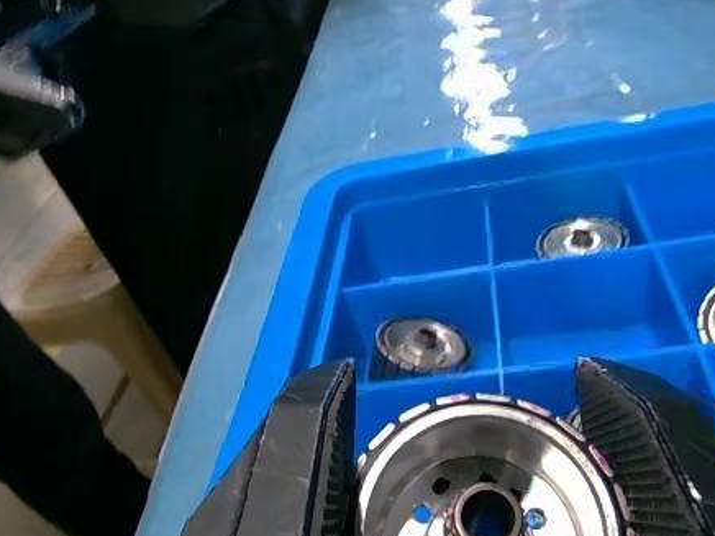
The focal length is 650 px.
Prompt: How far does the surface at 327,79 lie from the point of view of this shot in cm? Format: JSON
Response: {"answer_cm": 52.5}

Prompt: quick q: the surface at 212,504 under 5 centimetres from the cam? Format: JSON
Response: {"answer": false}

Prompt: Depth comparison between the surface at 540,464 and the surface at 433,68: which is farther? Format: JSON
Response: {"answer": "surface at 433,68"}

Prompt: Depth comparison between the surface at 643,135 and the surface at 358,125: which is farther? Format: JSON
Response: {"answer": "surface at 358,125"}

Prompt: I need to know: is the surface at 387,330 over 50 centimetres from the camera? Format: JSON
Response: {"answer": false}

